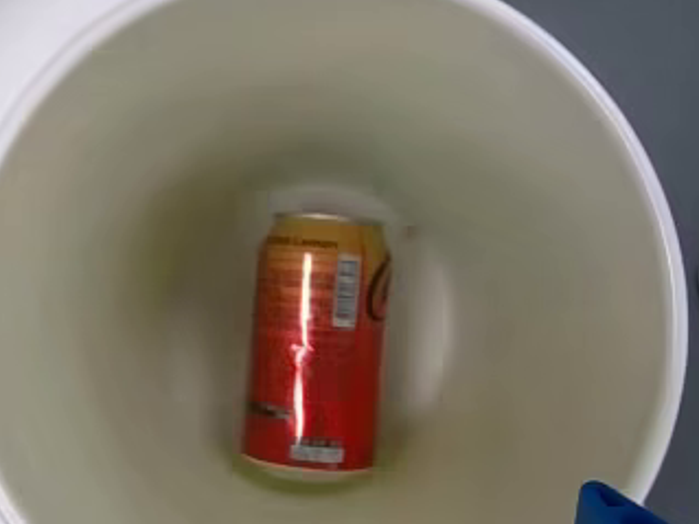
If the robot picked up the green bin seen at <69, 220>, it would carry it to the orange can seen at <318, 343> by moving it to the right in the frame.
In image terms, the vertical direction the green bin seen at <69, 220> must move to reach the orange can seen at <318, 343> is down.
